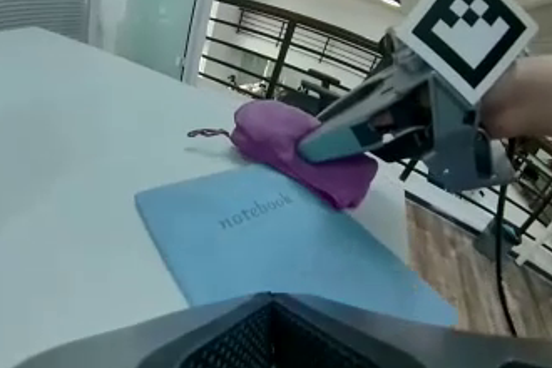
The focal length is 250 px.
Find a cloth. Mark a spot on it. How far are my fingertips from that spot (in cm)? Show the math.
Where the fingertips would meet: at (287, 281), depth ≈ 11.0 cm
Cloth: at (268, 129), depth ≈ 22.9 cm
Forward = object depth - fingertip depth = 22.9 - 11.0 = 11.9 cm
Right of the fingertips ≈ -0.9 cm
Down from the fingertips ≈ -8.6 cm
Distance = sqrt(forward^2 + right^2 + down^2) = sqrt(11.9^2 + (-0.9)^2 + (-8.6)^2) = 14.7 cm
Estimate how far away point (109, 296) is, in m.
0.114
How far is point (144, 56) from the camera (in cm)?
230.4
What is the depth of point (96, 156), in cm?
20.1
